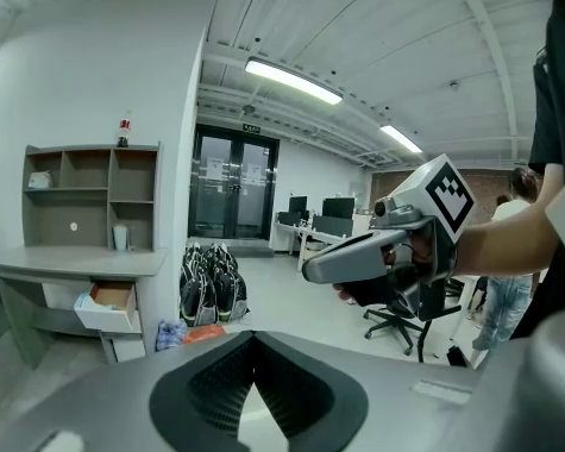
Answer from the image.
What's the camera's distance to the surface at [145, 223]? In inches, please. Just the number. 34.7
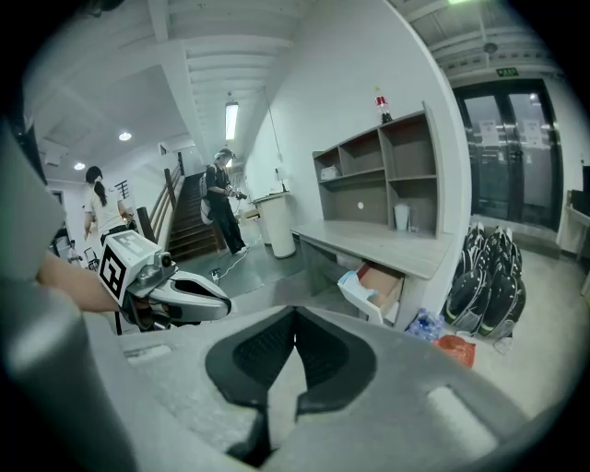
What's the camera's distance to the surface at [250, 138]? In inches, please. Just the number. 114.0
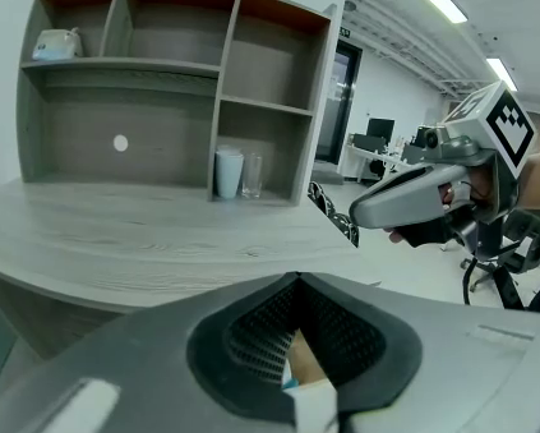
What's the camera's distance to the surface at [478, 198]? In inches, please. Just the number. 4.3
